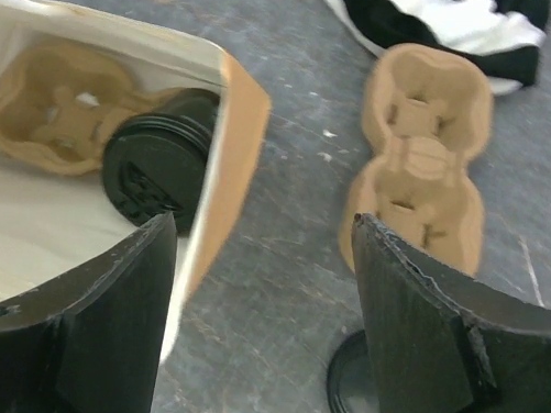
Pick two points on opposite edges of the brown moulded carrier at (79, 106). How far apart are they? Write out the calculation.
Actual size ~ 10.2 cm
Opposite edges: (51, 172), (102, 54)
Size in pixels = sqrt((102 - 51)**2 + (172 - 54)**2) = 129 px
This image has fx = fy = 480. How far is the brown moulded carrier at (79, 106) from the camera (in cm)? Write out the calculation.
Depth = focal length * actual size / size in pixels = 480 * 10.2 / 129 = 38.0 cm
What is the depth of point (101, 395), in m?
0.084
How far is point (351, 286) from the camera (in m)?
0.422
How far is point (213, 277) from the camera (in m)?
0.414
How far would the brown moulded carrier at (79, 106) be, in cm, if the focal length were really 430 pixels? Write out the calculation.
Depth = focal length * actual size / size in pixels = 430 * 10.2 / 129 = 34.0 cm
